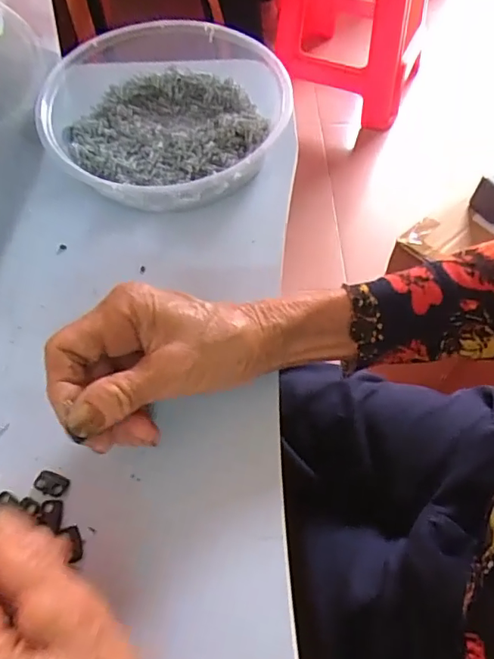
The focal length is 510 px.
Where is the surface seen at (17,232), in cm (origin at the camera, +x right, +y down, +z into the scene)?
(-16.5, -7.0, 37.3)

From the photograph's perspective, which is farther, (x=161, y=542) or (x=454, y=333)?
(x=454, y=333)

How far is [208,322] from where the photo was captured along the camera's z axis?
26.2cm

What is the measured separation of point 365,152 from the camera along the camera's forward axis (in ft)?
5.126

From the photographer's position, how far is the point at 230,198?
39.0 centimetres

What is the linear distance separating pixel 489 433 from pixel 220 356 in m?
0.251

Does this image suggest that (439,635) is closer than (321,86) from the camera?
Yes

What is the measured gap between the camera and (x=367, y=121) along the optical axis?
5.013 ft

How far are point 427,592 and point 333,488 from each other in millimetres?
104

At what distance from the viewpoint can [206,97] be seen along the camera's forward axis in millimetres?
438

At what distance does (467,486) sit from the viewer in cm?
38.3

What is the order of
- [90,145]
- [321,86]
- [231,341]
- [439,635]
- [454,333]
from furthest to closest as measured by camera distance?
[321,86] > [90,145] > [439,635] > [454,333] > [231,341]

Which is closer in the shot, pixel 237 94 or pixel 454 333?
pixel 454 333

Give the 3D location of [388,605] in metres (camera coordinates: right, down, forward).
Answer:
(0.101, 0.197, 0.356)

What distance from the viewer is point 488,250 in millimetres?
303

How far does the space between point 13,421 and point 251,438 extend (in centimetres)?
14.3

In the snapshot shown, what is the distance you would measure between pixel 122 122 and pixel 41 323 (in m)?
0.187

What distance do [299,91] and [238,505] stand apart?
1.487m

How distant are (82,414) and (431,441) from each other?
30.1 cm

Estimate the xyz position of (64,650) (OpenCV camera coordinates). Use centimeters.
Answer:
(-6.1, 10.8, 17.0)

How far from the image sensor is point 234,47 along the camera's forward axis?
1.416ft

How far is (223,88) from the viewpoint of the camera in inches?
17.16

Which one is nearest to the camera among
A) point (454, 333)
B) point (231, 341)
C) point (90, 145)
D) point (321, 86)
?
point (231, 341)
